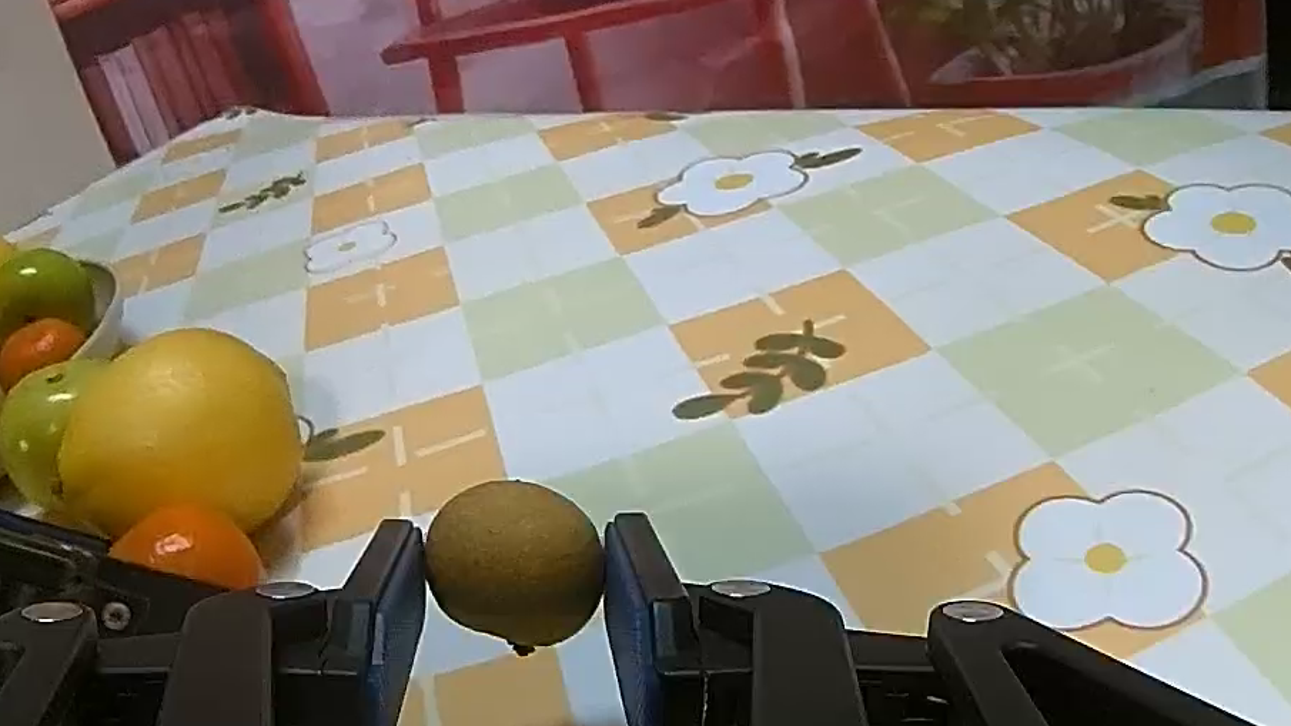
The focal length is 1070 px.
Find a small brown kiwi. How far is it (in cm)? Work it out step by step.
Position in the image: (509, 546)
Edges: (484, 630), (549, 489)
Apparent size = √((549 − 484)² + (630 − 489)²) = 155 px
Actual size ≈ 2.1 cm
Distance = focal length × actual size ÷ apparent size = 1070 × 2.1 ÷ 155 = 14.5 cm
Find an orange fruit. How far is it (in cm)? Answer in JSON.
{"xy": [186, 541], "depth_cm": 21.8}
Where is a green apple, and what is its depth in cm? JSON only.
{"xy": [34, 412], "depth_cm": 28.3}
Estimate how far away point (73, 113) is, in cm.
121.2
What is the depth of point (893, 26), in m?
0.96
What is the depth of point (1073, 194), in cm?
30.1
